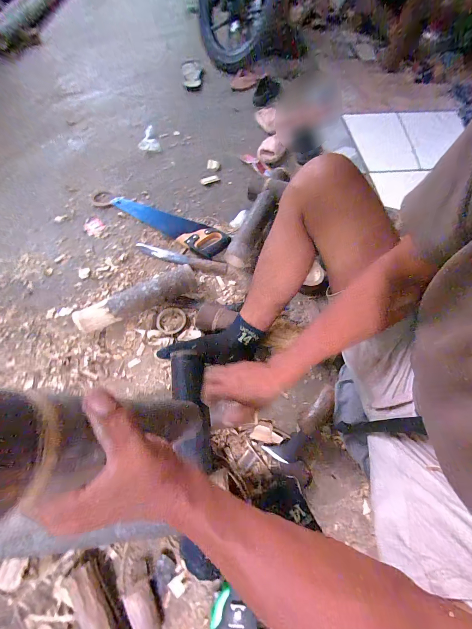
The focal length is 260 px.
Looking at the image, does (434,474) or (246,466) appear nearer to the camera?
(434,474)

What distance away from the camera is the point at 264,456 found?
0.55 meters

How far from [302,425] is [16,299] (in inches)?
33.01

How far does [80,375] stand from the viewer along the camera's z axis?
0.63m

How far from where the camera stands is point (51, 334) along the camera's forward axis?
690mm

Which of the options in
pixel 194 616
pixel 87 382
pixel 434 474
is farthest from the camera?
pixel 87 382

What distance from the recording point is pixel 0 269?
29.83 inches

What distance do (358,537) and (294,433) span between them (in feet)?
0.68

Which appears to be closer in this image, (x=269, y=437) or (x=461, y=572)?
(x=461, y=572)

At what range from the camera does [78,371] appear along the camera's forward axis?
2.079ft

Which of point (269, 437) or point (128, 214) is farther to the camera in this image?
point (128, 214)

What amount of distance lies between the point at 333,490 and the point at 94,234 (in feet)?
3.16

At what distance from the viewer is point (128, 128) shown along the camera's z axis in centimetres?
90.6

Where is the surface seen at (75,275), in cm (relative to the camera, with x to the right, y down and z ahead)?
(-48.0, -11.6, 76.9)

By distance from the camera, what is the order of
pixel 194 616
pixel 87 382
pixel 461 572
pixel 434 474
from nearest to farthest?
pixel 461 572, pixel 434 474, pixel 194 616, pixel 87 382

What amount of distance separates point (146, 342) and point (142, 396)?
0.452ft

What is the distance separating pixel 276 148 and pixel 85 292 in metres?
0.84

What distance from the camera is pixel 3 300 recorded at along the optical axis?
0.72 meters

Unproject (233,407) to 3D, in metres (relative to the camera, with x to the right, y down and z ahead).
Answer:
(-0.007, 0.209, 0.575)

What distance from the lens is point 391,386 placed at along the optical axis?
0.39 metres

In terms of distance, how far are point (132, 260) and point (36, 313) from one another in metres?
0.30

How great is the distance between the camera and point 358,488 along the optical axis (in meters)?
0.53

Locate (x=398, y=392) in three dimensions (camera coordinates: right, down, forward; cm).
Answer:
(23.8, 11.4, 37.6)
